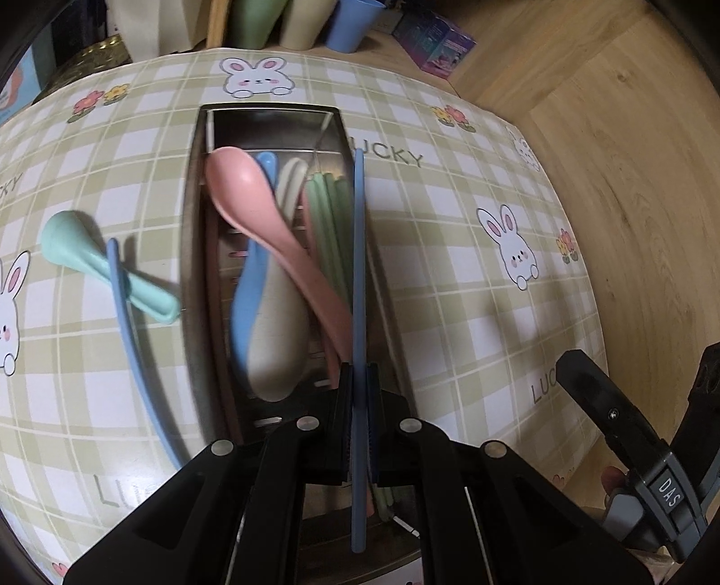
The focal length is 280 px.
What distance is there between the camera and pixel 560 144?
34.0cm

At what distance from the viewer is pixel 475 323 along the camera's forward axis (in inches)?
8.03

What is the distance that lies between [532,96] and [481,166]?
0.920 feet

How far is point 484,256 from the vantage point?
0.231 meters

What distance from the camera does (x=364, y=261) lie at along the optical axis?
13.2 centimetres

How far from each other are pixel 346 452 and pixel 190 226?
0.112 meters

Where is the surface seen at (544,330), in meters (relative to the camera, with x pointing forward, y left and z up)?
(0.243, -0.196, -0.033)

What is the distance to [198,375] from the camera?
9.4 cm

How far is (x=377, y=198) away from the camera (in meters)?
0.202

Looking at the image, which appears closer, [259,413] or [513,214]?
[259,413]

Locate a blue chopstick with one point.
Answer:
(357, 270)

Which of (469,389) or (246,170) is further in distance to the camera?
(469,389)

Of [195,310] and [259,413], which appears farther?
[259,413]

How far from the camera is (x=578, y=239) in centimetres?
35.6

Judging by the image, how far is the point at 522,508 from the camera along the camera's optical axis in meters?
0.042

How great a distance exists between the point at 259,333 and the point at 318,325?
0.036 m

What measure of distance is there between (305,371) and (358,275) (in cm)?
6.1

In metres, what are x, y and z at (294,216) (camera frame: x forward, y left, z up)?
(0.169, 0.041, 0.053)
